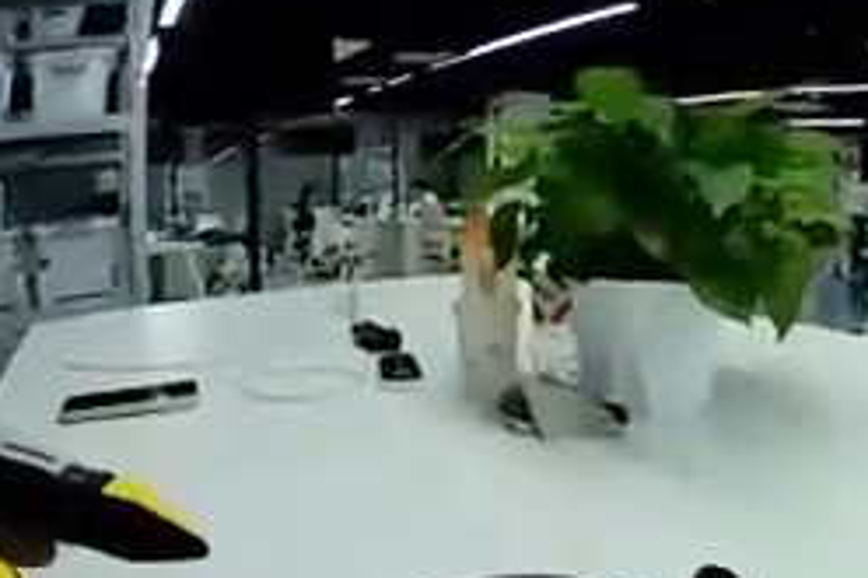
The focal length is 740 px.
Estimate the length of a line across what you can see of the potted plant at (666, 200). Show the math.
Real size: about 27.7 cm
Opposite edges: (580, 73), (747, 320)
Size in the image = sqrt((747 - 580)^2 + (320 - 73)^2) = 298 px
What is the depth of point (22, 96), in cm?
195.6
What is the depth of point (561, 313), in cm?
85.6
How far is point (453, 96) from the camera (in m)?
5.690
